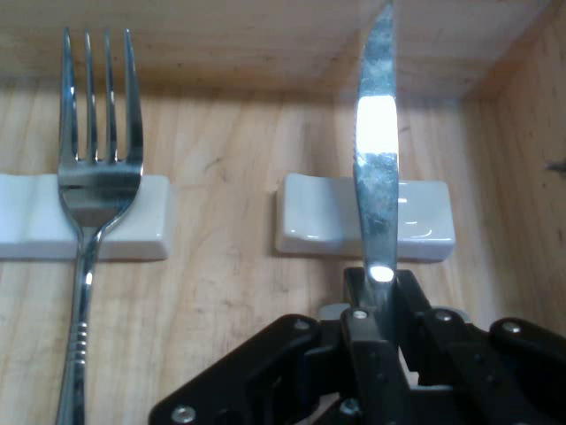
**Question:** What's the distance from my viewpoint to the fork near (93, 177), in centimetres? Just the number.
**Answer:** 21.1

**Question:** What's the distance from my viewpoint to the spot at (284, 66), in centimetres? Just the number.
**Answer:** 25.6

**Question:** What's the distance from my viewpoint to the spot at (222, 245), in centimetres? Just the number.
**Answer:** 23.1

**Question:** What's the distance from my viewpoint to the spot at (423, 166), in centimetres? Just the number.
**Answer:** 25.8

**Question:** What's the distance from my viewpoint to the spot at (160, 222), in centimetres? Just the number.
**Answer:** 21.5

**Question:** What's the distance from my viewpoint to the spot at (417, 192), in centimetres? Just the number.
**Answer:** 23.1

